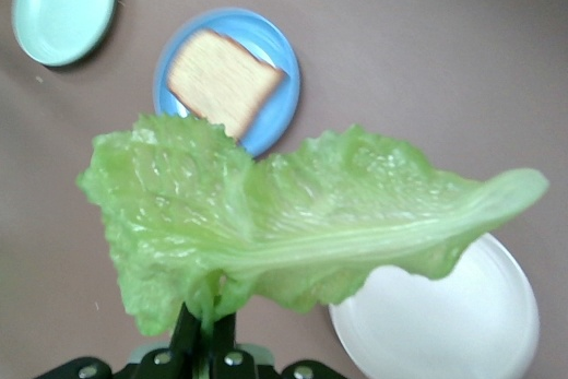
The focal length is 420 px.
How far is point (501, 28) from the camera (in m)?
0.451
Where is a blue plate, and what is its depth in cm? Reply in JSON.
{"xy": [275, 114], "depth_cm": 52.1}
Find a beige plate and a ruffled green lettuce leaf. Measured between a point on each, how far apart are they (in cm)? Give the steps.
Beige plate: pixel (442, 336), depth ≈ 45.5 cm
Ruffled green lettuce leaf: pixel (258, 228), depth ≈ 13.4 cm
Difference in the image plane ≈ 26.7 cm
Depth difference = 45.5 − 13.4 = 32.1 cm
Total distance = √(difference in the image plane² + depth difference²) = √(26.7² + 32.1²) = 41.8 cm
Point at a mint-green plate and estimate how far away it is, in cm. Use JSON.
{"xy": [61, 3], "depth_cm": 67.3}
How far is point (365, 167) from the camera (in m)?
0.141
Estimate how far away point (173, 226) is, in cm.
13.9
